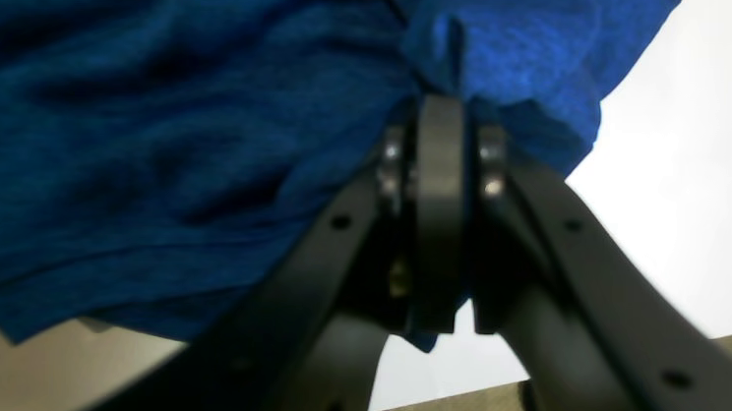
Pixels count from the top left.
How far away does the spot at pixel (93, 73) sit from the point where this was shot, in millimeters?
181
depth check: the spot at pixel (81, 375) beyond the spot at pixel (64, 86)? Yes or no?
Yes.
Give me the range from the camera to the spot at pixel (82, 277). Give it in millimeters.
179
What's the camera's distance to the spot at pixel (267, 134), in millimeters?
172
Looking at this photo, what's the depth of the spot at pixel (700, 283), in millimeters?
197
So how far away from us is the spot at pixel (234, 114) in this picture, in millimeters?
179
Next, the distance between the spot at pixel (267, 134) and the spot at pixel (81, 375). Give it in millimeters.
114
